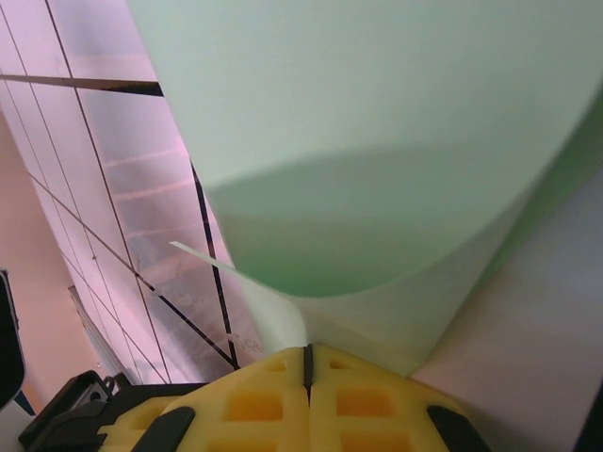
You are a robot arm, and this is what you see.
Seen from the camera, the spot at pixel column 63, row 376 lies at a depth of 63 cm.
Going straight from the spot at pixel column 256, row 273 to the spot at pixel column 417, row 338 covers 5 cm.
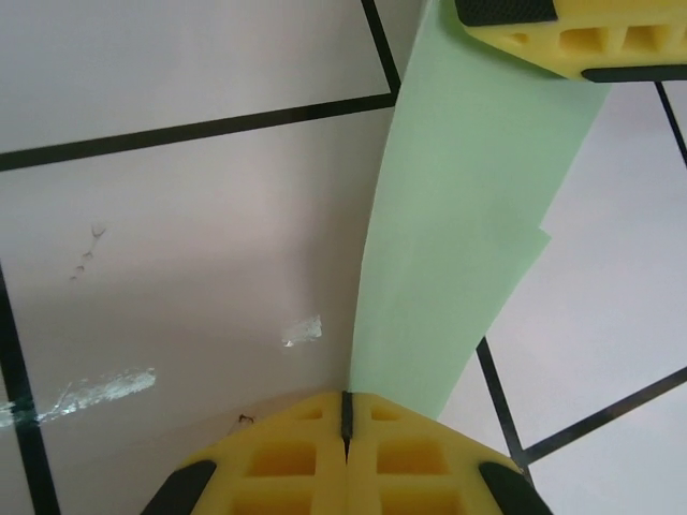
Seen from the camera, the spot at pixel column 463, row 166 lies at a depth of 11 cm.
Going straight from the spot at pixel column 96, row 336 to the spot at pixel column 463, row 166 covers 10 cm.
